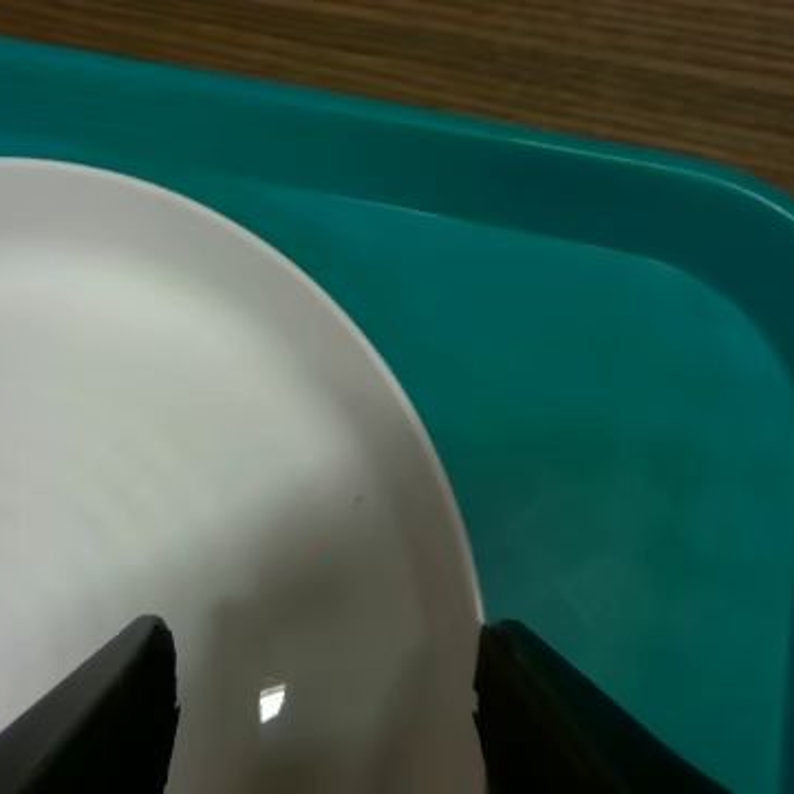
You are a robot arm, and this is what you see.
1. am I lined up on the bare teal tray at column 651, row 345 to within 4.7 centimeters
no
2. fingertips to the round white plate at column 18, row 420 under 4.3 centimeters?
no
